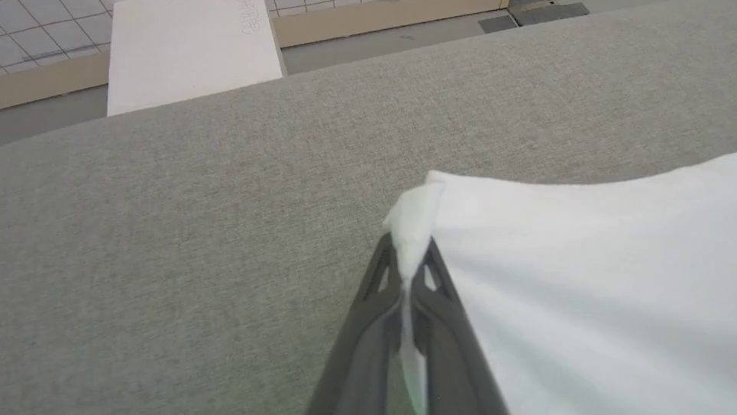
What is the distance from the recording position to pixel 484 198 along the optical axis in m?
0.154

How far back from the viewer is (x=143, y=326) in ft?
0.467

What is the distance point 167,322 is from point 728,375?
19.7 centimetres

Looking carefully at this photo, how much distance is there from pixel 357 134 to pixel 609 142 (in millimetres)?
121

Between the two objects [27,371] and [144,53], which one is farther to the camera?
[144,53]

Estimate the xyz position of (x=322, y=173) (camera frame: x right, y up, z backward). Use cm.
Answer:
(-2.0, 1.5, -17.2)

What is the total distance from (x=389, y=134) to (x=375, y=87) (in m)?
0.035

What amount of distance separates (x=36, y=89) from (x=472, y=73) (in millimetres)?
781

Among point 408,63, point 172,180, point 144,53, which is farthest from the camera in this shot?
point 144,53

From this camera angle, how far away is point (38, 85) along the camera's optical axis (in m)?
0.656

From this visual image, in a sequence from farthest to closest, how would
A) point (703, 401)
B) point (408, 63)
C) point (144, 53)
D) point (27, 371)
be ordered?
point (144, 53), point (408, 63), point (27, 371), point (703, 401)

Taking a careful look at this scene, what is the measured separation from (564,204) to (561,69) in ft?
0.310

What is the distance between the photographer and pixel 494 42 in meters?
0.218

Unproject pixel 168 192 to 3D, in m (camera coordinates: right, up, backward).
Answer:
(-0.088, 0.006, -0.173)

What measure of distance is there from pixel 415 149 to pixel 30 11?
681 mm

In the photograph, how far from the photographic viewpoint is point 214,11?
565mm

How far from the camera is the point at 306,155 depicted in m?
0.179

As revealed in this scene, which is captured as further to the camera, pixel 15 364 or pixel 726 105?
pixel 726 105

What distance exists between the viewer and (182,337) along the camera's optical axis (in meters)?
0.139

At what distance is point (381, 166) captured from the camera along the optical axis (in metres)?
0.172

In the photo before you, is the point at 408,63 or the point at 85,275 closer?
the point at 85,275

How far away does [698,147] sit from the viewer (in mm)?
167

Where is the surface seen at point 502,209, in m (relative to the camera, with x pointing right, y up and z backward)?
(0.055, -0.001, -0.151)
